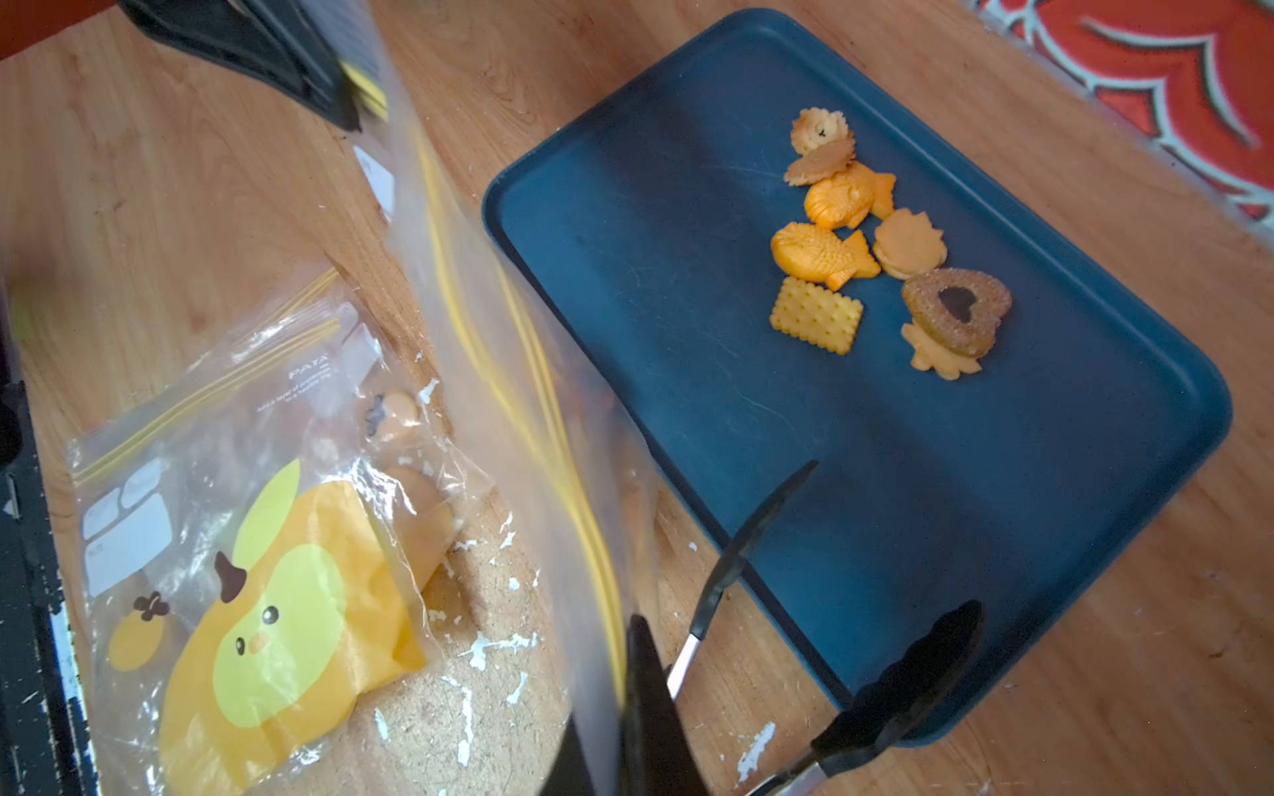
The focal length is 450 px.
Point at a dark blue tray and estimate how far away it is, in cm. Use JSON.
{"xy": [984, 487], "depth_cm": 23.9}
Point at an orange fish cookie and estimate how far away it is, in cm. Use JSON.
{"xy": [820, 258], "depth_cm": 26.2}
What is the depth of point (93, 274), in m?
0.322
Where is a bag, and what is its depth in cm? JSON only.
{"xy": [272, 495], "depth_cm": 22.6}
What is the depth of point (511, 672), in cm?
23.3
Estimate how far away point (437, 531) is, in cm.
23.7
